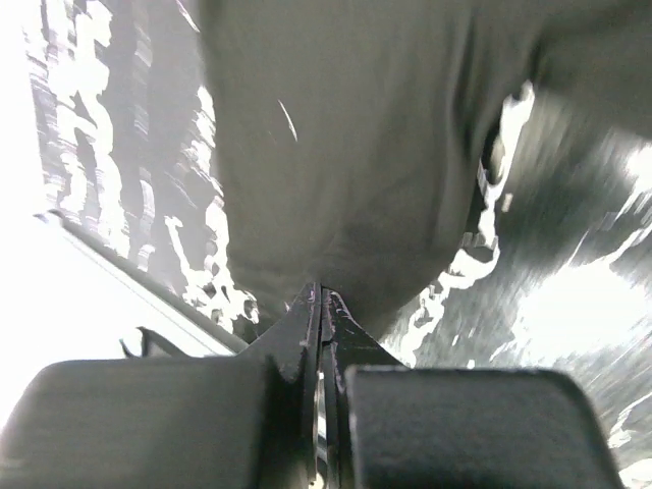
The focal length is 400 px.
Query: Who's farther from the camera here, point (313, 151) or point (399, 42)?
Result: point (313, 151)
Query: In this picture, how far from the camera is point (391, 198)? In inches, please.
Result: 7.4
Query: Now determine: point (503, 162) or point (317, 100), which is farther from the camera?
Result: point (317, 100)
